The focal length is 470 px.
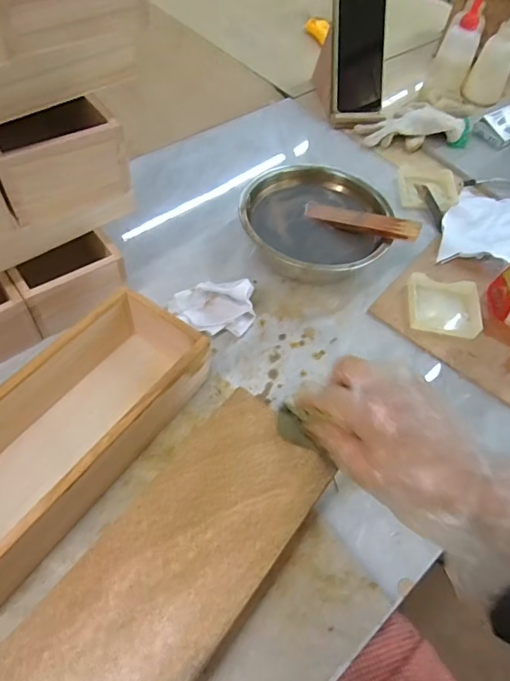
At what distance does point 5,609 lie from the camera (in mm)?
337

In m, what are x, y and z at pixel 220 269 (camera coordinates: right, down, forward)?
(-0.041, -0.084, 0.550)

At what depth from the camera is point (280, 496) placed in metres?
0.332

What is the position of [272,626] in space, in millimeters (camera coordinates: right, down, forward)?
(13, 209, 342)

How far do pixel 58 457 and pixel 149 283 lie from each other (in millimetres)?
217

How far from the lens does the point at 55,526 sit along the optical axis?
35.7 cm

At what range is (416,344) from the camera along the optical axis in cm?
51.0

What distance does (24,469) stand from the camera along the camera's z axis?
0.388 metres

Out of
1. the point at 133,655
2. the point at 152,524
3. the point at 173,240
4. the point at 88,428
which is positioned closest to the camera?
the point at 133,655

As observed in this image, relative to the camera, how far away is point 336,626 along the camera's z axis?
0.347 metres

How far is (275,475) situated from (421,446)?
109mm

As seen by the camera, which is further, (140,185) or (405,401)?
(140,185)

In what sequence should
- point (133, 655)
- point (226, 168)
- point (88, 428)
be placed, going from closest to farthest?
point (133, 655) < point (88, 428) < point (226, 168)

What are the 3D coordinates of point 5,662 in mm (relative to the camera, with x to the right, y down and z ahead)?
(-143, 183, 266)

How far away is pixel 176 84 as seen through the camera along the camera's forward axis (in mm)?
789

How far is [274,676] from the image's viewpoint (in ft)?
1.076

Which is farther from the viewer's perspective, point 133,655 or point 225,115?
point 225,115

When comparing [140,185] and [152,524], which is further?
[140,185]

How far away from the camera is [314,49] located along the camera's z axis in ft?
2.904

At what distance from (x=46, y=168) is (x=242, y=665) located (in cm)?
39.2

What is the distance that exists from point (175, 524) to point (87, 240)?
1.067 feet

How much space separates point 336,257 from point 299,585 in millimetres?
339

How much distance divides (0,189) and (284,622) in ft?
1.261
